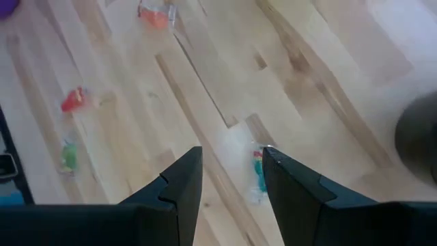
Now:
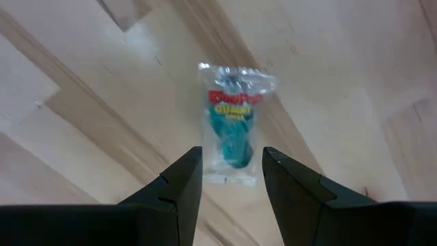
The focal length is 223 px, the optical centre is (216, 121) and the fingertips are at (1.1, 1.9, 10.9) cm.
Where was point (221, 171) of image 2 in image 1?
[257, 195]
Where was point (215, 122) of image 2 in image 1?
[256, 165]
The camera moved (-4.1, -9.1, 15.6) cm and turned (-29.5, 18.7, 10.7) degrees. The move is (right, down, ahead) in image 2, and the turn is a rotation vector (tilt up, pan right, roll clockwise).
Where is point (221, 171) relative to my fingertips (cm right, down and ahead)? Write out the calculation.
In image 1: (257, 195)
Lens distortion: small
With the camera's turn undone = (257, 195) rotated by (29.5, -18.7, -10.7) degrees = (184, 75)
Shift in y = 75 - 171 = -96 px
Pixels from centre = 75 - 121 = -46 px
Depth = (focal length × move down - pixels from centre × move ahead) / shift = (223 × (-9.1) - (-46) × 15.6) / (-96) = (-2029.3 - (-717.6)) / (-96) = -1311.7 / (-96) = 13.7 cm
Right of the camera = (x - centre x) × depth / focal length = (221 - 216) × 13.7 / 223 = 0.3 cm
Down from the camera = (y - centre y) × depth / focal length = (171 - 121) × 13.7 / 223 = 3.1 cm
From the fingertips = (right, down, depth) - fingertips = (0.3, 3.1, 13.7) - (1.1, 1.9, 10.9) = (-0.8, 1.2, 2.8) cm
If I closed now, would that point be between the fingertips? no
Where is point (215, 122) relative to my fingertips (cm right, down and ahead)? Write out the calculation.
In image 1: (256, 165)
Lens distortion: small
With the camera's turn undone = (256, 165) rotated by (29.5, -18.7, -10.7) degrees = (178, 45)
Shift in y = 45 - 122 = -77 px
Pixels from centre = 45 - 121 = -76 px
Depth = (focal length × move down - pixels from centre × move ahead) / shift = (223 × (-9.1) - (-76) × 15.6) / (-77) = (-2029.3 - (-1185.6)) / (-77) = -843.7 / (-77) = 11.0 cm
Right of the camera = (x - centre x) × depth / focal length = (215 - 216) × 11.0 / 223 = 0.0 cm
Down from the camera = (y - centre y) × depth / focal length = (122 - 121) × 11.0 / 223 = 0.0 cm
From the fingertips = (right, down, depth) - fingertips = (0.0, 0.0, 11.0) - (1.1, 1.9, 10.9) = (-1.1, -1.9, 0.1) cm
If I closed now, would that point be between the fingertips? maybe
